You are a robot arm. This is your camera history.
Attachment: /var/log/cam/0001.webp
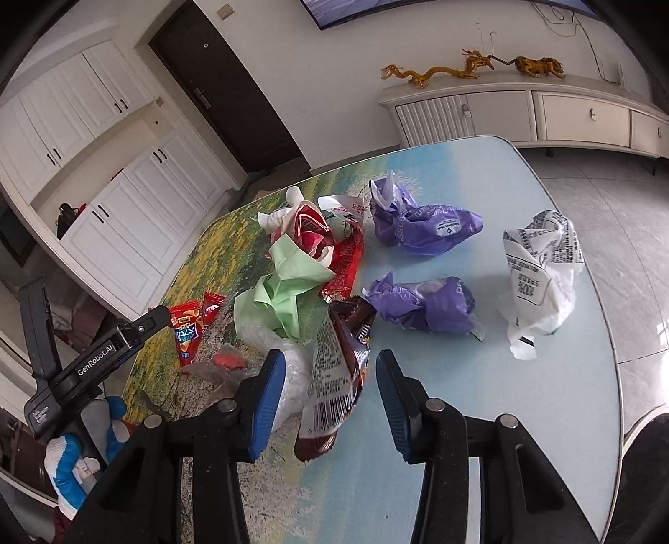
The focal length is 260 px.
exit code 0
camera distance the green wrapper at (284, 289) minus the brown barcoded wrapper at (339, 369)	6.5 centimeters
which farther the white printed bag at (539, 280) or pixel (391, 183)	pixel (391, 183)
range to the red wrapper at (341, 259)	20.8 centimeters
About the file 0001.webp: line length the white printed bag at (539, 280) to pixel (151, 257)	205.8 centimeters
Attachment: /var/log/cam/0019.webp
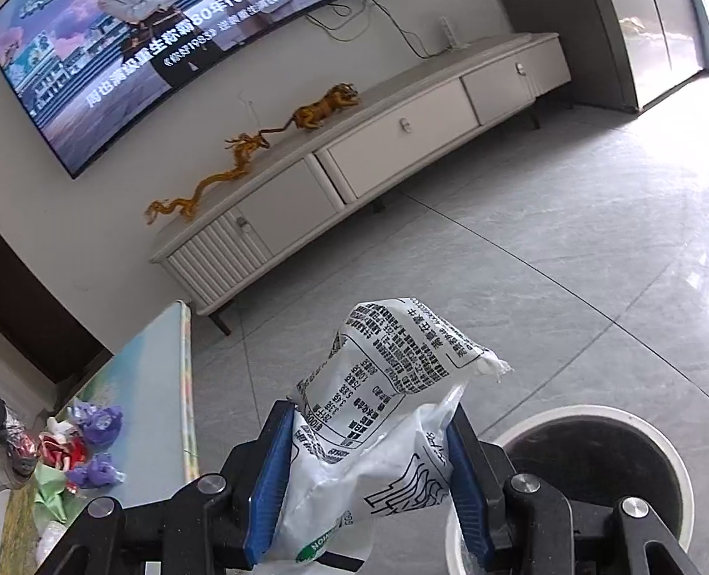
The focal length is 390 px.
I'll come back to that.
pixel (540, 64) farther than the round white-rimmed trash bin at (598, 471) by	89.8 centimeters
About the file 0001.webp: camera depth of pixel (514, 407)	10.3 centimeters
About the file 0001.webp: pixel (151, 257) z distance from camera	155.9 centimeters
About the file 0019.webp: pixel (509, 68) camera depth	122.4 centimeters
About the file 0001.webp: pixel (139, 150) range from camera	155.7 centimeters
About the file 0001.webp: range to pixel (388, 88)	89.6 centimeters
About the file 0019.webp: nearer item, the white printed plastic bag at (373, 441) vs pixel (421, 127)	the white printed plastic bag at (373, 441)
